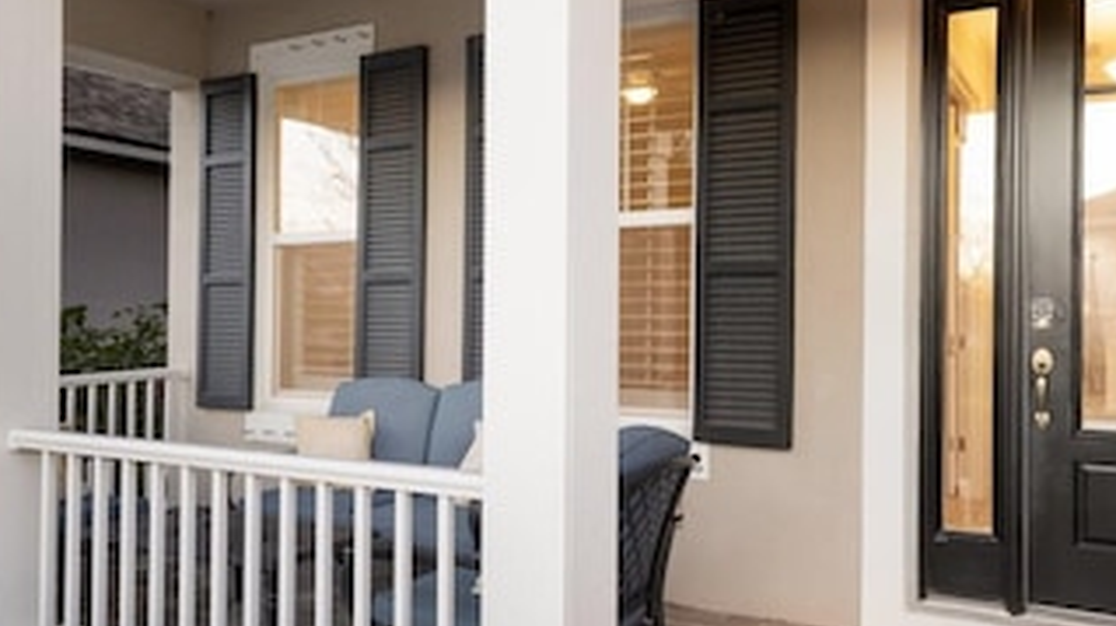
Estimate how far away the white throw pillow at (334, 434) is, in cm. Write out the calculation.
Opposite edges: (294, 436), (373, 436)
Real size ≈ 31.3 cm
Size in pixels = 373 - 294 = 79 px
Focal length ≈ 940 px
Depth = focal length * real size / size in pixels = 940 * 31.3 / 79 = 372.4 cm
